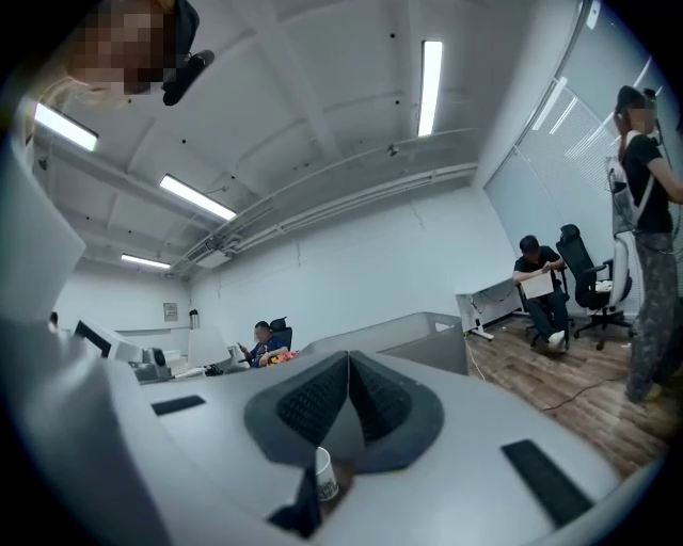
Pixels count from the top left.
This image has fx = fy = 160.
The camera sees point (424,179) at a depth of 2.36 metres.
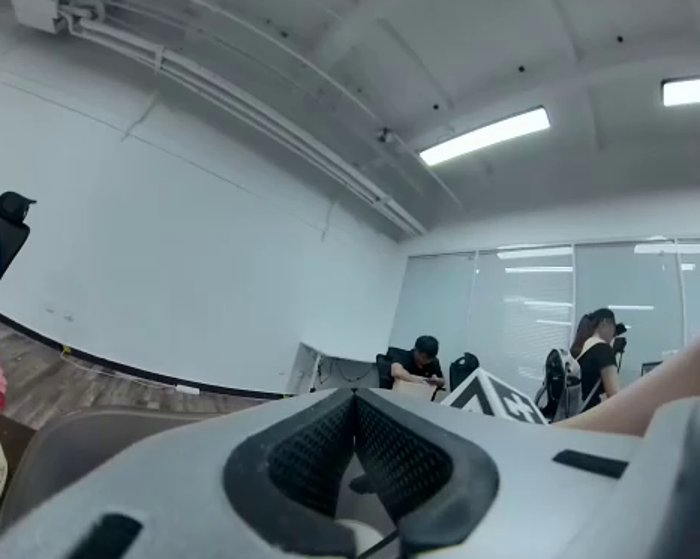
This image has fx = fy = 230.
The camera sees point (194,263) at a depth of 1.92 metres.
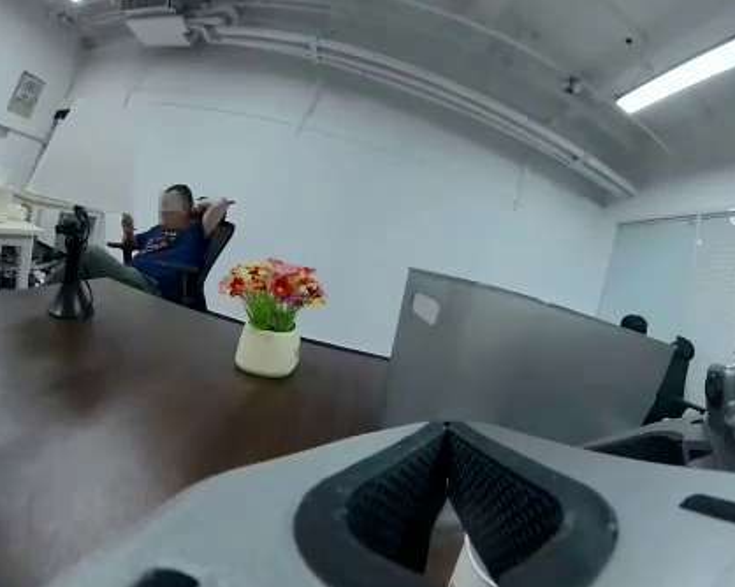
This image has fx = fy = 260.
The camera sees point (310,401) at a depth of 0.41 metres.
